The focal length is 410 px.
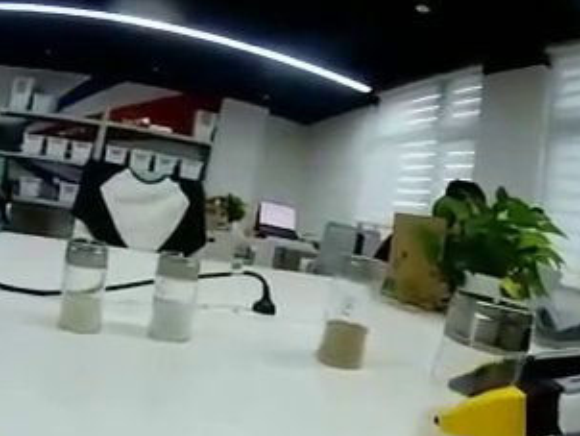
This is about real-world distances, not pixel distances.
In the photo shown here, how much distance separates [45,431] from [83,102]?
5297 millimetres

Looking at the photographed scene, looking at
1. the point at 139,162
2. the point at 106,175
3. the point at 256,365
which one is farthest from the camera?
the point at 139,162

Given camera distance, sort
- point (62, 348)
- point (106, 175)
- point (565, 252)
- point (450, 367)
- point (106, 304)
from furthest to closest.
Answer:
point (565, 252) > point (106, 175) > point (106, 304) > point (62, 348) > point (450, 367)

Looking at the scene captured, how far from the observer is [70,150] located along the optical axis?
4379 mm

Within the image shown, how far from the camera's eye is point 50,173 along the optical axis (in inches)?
168.36

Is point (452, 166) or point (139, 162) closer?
point (452, 166)

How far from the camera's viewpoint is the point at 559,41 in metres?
2.305

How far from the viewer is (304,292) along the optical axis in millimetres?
887

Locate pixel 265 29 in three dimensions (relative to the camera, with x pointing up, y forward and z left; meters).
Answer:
(1.895, 3.733, 0.217)

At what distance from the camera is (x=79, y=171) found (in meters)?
4.412

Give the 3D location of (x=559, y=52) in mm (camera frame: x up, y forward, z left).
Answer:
(1319, 2340, -1988)

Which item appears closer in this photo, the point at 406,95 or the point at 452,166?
the point at 452,166

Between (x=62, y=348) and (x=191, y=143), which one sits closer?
(x=62, y=348)

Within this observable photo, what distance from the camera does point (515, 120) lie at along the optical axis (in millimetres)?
2673

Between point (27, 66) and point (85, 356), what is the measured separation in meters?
5.346

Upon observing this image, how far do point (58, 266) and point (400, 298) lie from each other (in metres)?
0.830

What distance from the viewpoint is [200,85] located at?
5.028 metres

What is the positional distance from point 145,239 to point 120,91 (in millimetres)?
4274

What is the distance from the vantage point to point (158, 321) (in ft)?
1.261

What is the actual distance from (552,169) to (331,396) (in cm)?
271.9

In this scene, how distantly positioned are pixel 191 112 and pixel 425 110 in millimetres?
2916

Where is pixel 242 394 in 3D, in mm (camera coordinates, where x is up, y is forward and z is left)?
(-139, 297, 37)

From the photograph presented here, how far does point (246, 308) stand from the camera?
615mm
